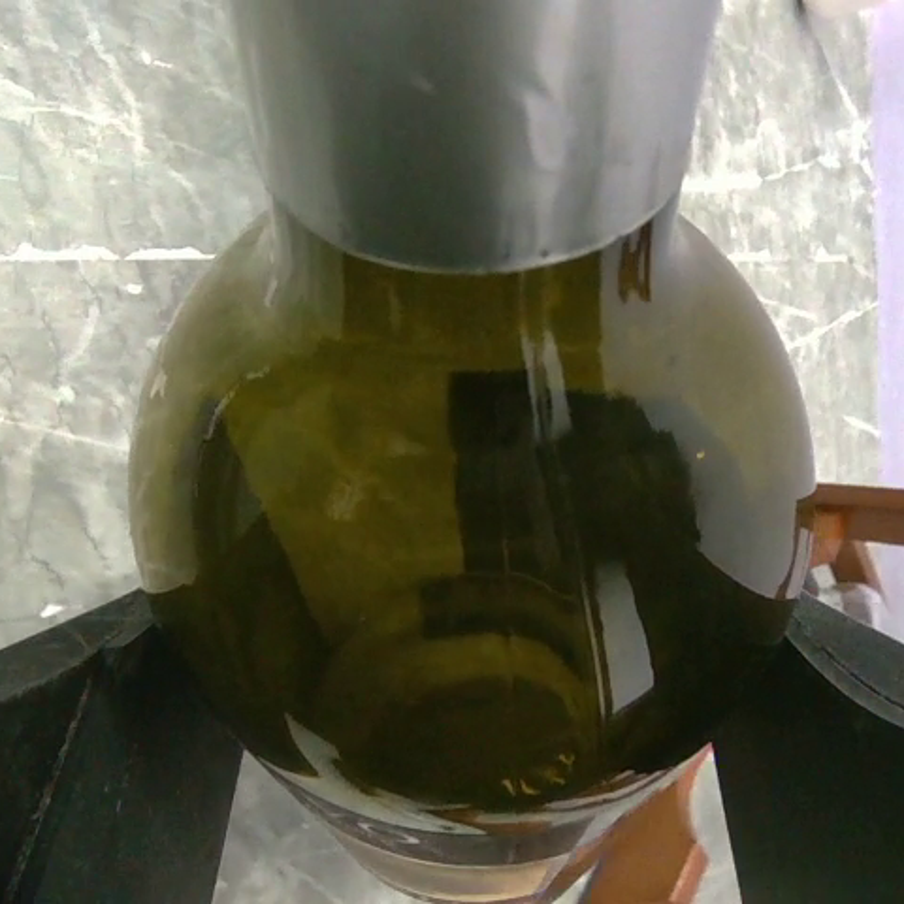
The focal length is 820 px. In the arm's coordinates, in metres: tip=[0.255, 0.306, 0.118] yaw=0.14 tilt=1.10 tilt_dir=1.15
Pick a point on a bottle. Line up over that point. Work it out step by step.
Bottle: pixel (469, 456)
Spot straight below the gripper: (210, 511)
Gap right in the picture ≈ -0.053 m, after correcting for the viewing angle (in raw pixels, the point is right of the landing spot)
Gap up in the picture ≈ 0.019 m
Picture right, in the arm's axes = (cos(yaw), sin(yaw)) = (cos(0.14), sin(0.14)) = (0.990, 0.140)
Picture up, in the arm's axes = (-sin(yaw), cos(yaw)) = (-0.140, 0.990)
Move = gap right · picture right + gap up · picture up = -0.053 · (0.990, 0.140) + 0.019 · (-0.140, 0.990) = (-0.055, 0.011) m
New position = tip + move = (0.255, 0.306) + (-0.055, 0.011) = (0.200, 0.317) m
Distance to move = √((-0.055)² + 0.011²) = 0.056 m
Lined up already (within 0.02 m)? 0.056 ≥ 0.02, so no
